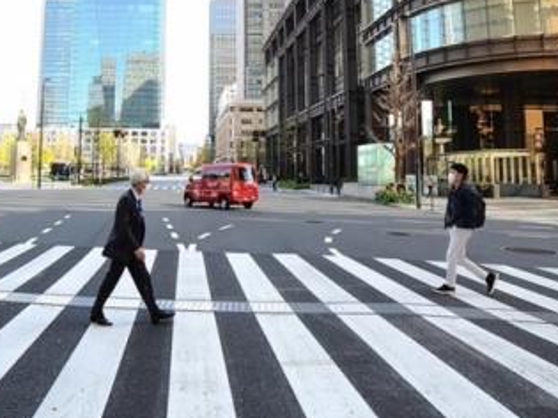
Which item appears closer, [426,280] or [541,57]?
[426,280]

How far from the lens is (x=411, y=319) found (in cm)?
678

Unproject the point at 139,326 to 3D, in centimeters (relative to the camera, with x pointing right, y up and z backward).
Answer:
(-167, -138, -565)

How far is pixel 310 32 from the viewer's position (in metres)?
67.7

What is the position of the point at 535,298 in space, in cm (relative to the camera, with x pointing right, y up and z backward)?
(375, -131, -847)

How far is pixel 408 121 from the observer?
3873 cm

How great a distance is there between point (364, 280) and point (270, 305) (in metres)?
2.58

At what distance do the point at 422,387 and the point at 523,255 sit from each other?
9646 mm

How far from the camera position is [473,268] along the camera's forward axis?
8295 millimetres

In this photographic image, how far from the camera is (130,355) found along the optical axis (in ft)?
15.5

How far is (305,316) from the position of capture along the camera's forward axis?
21.6ft

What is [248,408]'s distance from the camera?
12.6 ft

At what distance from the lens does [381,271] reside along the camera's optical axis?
1005 cm

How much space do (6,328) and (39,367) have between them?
135cm

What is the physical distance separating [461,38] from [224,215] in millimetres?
25665

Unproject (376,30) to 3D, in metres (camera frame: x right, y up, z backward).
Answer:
(8.56, 16.56, -46.95)

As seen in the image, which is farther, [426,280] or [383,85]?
[383,85]

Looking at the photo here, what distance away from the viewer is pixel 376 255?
12.1m

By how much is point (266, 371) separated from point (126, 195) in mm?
2562

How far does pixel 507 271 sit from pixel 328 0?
57.0 m

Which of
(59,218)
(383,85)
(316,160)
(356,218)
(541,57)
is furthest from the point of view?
(316,160)

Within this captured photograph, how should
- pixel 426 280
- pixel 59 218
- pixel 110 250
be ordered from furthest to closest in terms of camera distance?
pixel 59 218
pixel 426 280
pixel 110 250
